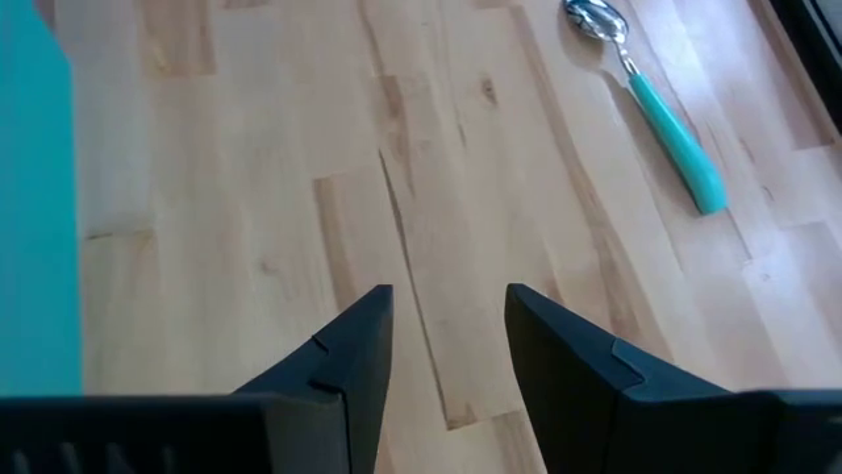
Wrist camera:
1. Can you see if the teal-handled spoon @ <600, 21> is left of the fingertips? True or false?
False
2. teleop check: sideways distance from claw to the pale blue handle @ <703, 178>? Answer in inches. A rough figure will do. Say it as you would aloud.
Right by seven inches
3. Could you estimate how far the pale blue handle @ <703, 178> is from the camera? Answer in inches. A rough figure will do. Say it as you would aloud.
Eleven inches
4. The teal-handled spoon @ <600, 21>: how far in front of the fingers, along the direction the hand points? Answer in inches. A rough figure will do. Say it as you would aloud.
Ten inches
